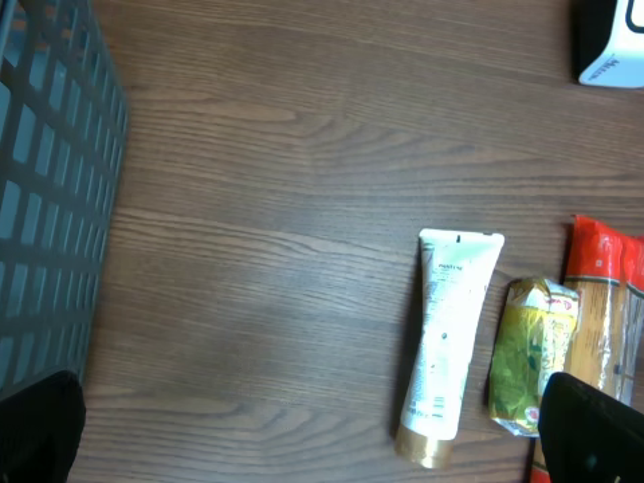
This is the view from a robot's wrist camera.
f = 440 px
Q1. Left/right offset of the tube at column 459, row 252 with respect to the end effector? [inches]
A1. right 5.5 inches

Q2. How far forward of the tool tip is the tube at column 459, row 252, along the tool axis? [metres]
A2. roughly 0.282 metres

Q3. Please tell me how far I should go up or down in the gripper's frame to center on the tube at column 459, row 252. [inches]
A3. down 4.4 inches

